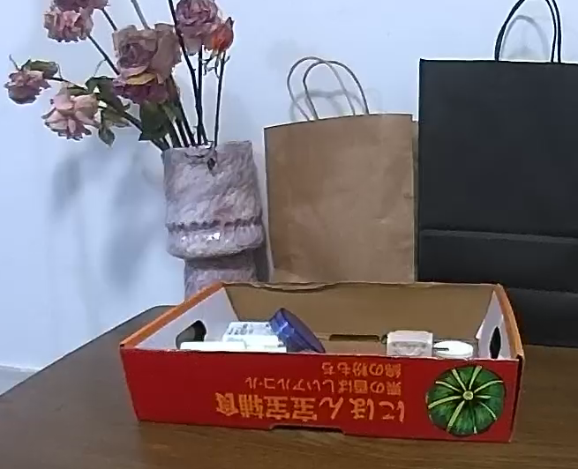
camera-to-spot at pixel (x=102, y=30) distance:
0.838 metres
further back: the spot at pixel (x=400, y=437) or the spot at pixel (x=440, y=296):
the spot at pixel (x=440, y=296)
the spot at pixel (x=180, y=430) depth (from camera):
0.427 metres
